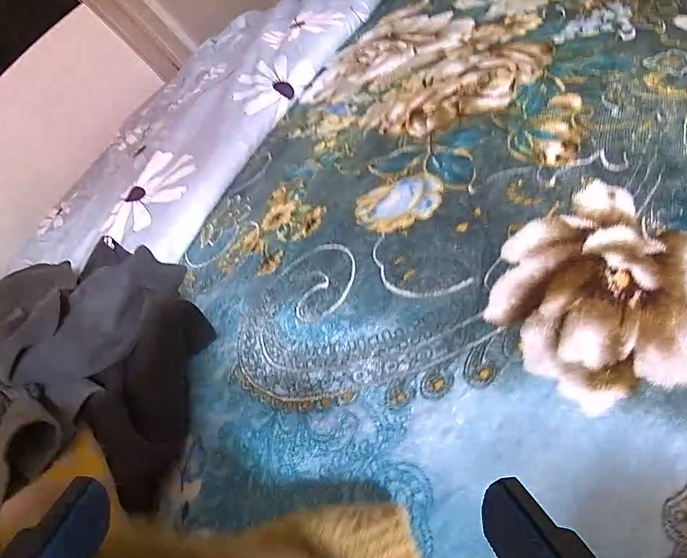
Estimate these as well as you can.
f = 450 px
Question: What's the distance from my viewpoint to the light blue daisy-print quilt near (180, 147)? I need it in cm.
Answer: Estimated at 65.4 centimeters.

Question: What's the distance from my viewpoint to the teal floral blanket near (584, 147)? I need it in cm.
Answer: Estimated at 31.2 centimeters.

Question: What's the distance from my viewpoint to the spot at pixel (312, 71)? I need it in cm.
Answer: Estimated at 68.1 centimeters.

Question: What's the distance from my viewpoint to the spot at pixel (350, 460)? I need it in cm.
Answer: Estimated at 25.8 centimeters.

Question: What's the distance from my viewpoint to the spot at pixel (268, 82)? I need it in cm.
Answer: Estimated at 65.3 centimeters.

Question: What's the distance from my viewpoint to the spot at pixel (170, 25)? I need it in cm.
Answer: Estimated at 270.7 centimeters.

